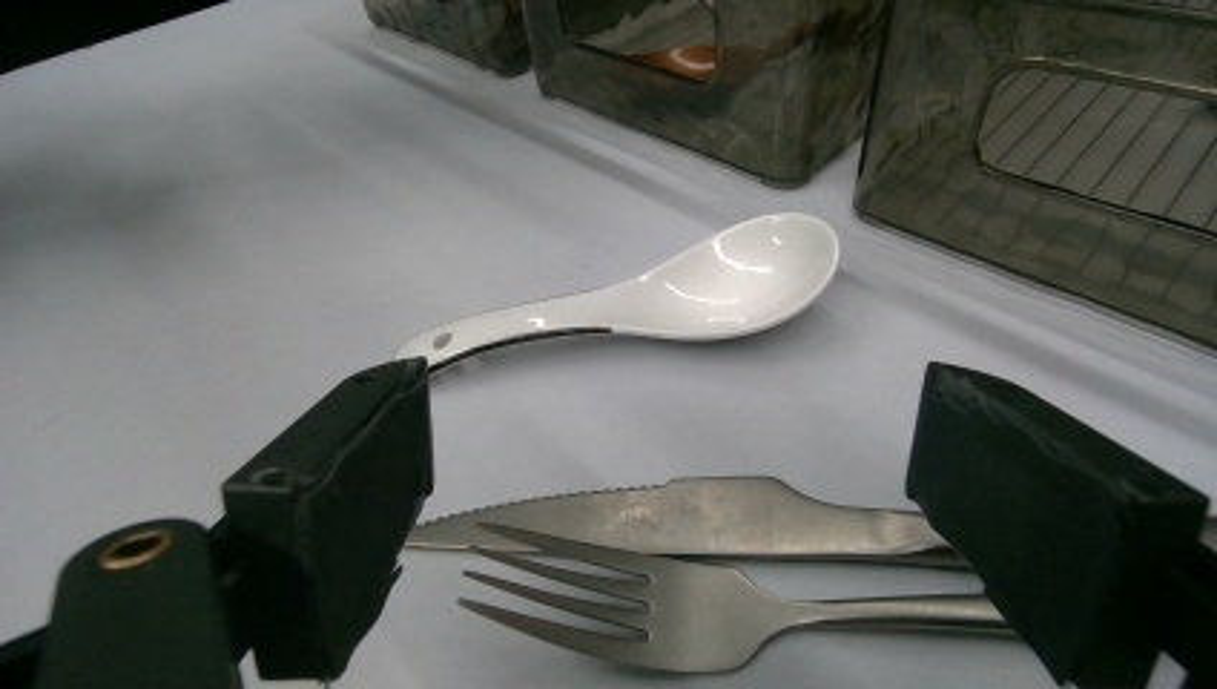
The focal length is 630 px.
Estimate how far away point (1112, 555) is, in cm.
6.1
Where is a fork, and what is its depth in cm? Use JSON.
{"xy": [696, 618], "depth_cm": 12.9}
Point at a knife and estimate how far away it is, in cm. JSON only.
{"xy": [741, 518], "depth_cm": 14.3}
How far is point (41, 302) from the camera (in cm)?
24.2
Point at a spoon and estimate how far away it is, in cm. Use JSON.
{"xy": [744, 279], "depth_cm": 18.2}
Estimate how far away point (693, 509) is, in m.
0.15
